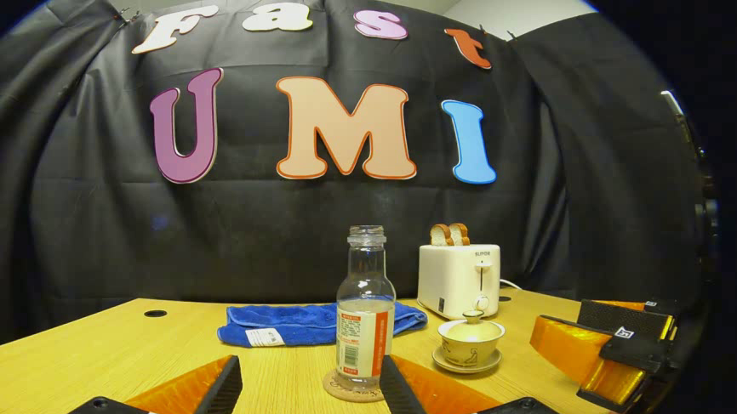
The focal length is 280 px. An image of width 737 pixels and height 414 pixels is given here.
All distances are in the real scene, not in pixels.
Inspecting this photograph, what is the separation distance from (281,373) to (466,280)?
0.37m

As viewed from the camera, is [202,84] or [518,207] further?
[518,207]

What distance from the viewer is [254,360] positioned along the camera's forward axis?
0.922ft

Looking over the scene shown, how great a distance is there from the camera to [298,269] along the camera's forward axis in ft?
1.92

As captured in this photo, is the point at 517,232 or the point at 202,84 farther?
the point at 517,232

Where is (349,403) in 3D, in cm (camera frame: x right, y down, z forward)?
(-0.7, 22.1, 20.6)

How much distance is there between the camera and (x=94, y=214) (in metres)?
0.43

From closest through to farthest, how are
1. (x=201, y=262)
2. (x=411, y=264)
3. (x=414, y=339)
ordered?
(x=414, y=339) → (x=201, y=262) → (x=411, y=264)

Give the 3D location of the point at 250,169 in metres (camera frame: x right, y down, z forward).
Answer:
(-0.255, -0.100, 0.556)

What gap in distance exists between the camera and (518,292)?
2.226ft

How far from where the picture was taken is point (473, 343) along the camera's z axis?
252 millimetres

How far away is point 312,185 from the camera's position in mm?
589

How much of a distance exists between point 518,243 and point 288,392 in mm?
769

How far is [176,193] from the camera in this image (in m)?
0.51

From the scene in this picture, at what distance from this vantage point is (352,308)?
234 mm

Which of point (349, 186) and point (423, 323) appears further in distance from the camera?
point (349, 186)

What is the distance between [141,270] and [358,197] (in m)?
0.57

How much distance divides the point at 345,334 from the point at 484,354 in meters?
0.17

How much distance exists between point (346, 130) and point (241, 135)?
0.24 metres

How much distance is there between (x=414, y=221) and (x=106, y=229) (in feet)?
2.58

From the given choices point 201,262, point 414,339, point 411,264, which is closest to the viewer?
point 414,339

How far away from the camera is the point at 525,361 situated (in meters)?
0.26

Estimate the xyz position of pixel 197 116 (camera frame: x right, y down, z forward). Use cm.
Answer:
(-34.1, -23.4, 45.9)
